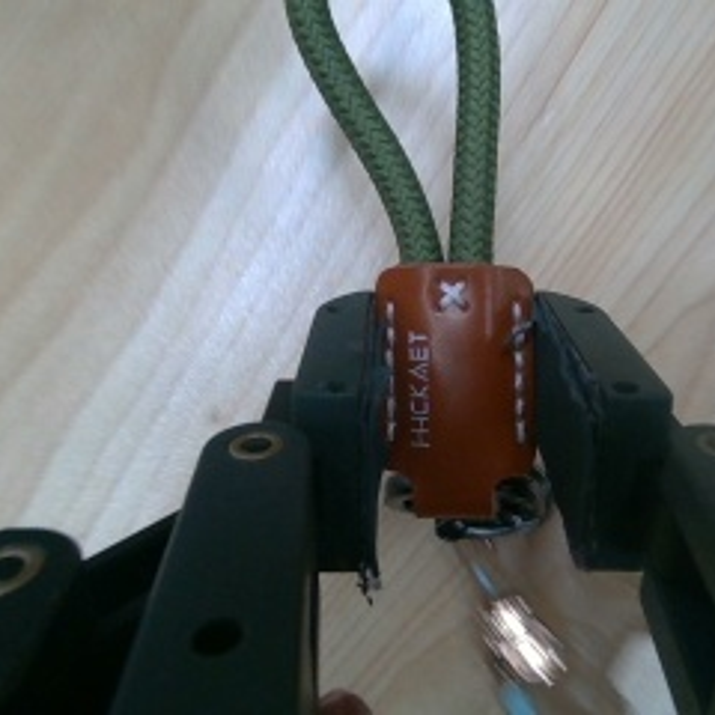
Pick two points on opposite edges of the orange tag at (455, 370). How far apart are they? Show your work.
True size ≈ 3.8 cm
Endpoints: (453, 263), (458, 516)
Size in the image = √((458 − 453)² + (516 − 263)²) = 253 px
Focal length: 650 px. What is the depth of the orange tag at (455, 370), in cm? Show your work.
Depth = focal length × true size / size in the image = 650 × 3.8 / 253 = 9.8 cm
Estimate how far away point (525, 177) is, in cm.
14.3
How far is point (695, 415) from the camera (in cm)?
14.3
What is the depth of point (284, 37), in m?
0.142
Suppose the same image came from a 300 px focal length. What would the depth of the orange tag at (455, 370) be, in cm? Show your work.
Depth = focal length × true size / size in the image = 300 × 3.8 / 253 = 4.5 cm
